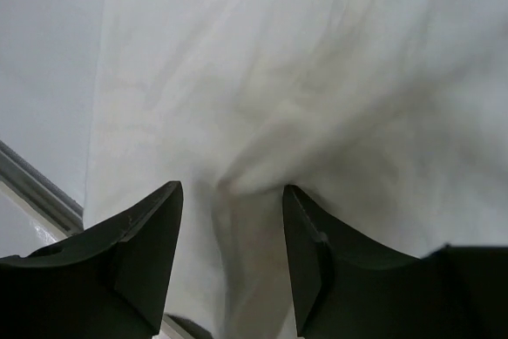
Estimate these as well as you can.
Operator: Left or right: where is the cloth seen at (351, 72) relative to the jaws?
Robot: Right, judging by the image.
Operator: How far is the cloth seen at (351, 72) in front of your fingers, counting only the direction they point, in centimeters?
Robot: About 2.6 centimeters along the axis.
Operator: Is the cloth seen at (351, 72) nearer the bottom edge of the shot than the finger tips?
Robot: No.
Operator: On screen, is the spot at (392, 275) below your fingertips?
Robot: Yes.
